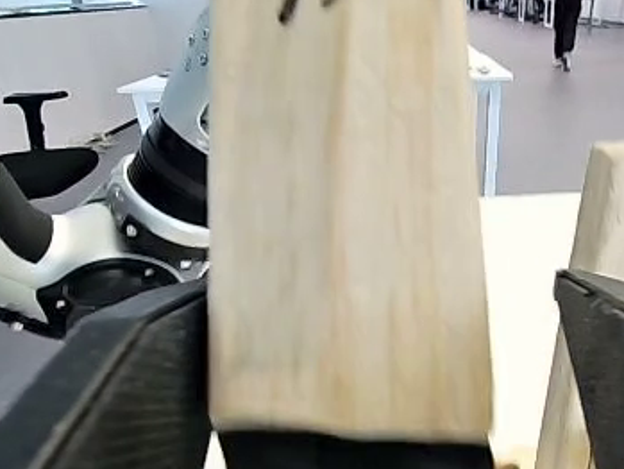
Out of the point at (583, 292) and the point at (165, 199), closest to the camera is the point at (583, 292).
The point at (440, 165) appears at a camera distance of 0.085 metres.
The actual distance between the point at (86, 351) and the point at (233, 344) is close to 0.021 metres.
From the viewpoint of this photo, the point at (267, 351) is 0.084 metres away.
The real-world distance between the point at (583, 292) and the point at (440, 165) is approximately 0.035 metres.
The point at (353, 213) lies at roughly 0.085 metres from the camera.
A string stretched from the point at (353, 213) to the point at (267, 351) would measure 0.025 metres.
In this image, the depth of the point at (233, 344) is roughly 0.085 metres.
